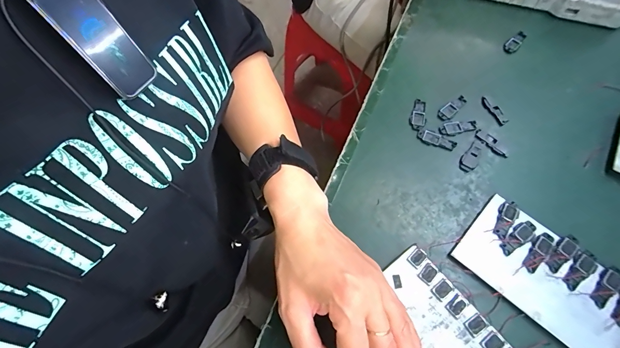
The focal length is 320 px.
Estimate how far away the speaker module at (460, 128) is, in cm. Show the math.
Endpoints: (439, 128), (477, 127)
Physical size ≈ 4.1 cm
Size in pixels = √((477 - 439)² + (128 - 127)²) = 38 px
Depth = focal length × physical size / size in pixels = 320 × 4.1 / 38 = 34.5 cm
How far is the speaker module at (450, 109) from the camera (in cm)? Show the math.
Endpoints: (439, 118), (465, 98)
Physical size ≈ 3.6 cm
Size in pixels = √((465 - 439)² + (118 - 98)²) = 33 px
Depth = focal length × physical size / size in pixels = 320 × 3.6 / 33 = 34.9 cm
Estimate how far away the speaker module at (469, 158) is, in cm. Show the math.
Endpoints: (482, 143), (461, 169)
Physical size ≈ 3.4 cm
Size in pixels = √((482 - 461)² + (169 - 143)²) = 33 px
Depth = focal length × physical size / size in pixels = 320 × 3.4 / 33 = 33.0 cm
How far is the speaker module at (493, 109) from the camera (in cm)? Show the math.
Endpoints: (482, 96), (505, 123)
Physical size ≈ 4.0 cm
Size in pixels = √((505 - 482)² + (123 - 96)²) = 35 px
Depth = focal length × physical size / size in pixels = 320 × 4.0 / 35 = 36.6 cm
